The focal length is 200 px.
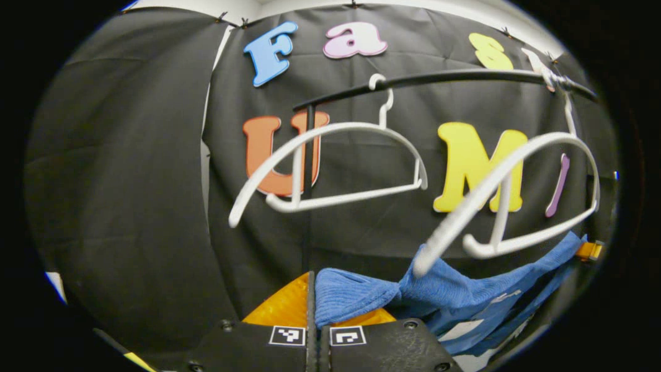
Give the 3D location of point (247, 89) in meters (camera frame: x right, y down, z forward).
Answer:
(-0.280, -0.379, 0.565)

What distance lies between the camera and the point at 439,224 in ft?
1.578

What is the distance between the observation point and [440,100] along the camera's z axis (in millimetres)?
446

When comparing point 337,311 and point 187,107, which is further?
point 187,107

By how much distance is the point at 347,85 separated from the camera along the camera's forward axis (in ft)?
1.659

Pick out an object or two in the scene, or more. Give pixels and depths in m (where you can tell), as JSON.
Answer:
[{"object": "single black rail", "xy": [452, 78], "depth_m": 0.155}, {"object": "blue garment", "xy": [452, 289], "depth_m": 0.102}, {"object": "white hangers", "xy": [327, 165]}]

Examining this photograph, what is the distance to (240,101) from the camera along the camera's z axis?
0.572 meters

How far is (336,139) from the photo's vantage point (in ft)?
1.744

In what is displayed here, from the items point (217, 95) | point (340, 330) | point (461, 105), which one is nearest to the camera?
point (340, 330)

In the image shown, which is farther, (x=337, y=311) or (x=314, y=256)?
(x=314, y=256)

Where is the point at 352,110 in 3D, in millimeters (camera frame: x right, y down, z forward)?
(63, -239, 516)

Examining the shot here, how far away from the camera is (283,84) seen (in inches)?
21.17

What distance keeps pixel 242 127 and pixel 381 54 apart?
0.517 m

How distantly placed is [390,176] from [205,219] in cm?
62.8

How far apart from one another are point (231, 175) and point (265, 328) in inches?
24.91

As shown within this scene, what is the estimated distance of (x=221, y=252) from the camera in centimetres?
66.7

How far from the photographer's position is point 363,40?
465mm

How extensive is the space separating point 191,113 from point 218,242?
0.563 metres
